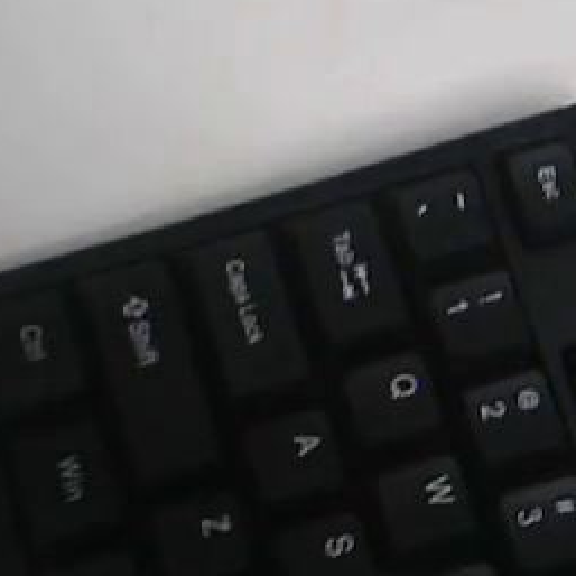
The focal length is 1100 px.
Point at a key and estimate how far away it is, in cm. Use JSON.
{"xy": [131, 303], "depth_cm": 19.3}
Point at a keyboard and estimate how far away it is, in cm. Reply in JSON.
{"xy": [435, 366], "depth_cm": 18.9}
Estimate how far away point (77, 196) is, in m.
0.217
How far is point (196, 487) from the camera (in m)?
0.187
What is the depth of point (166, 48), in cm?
22.2
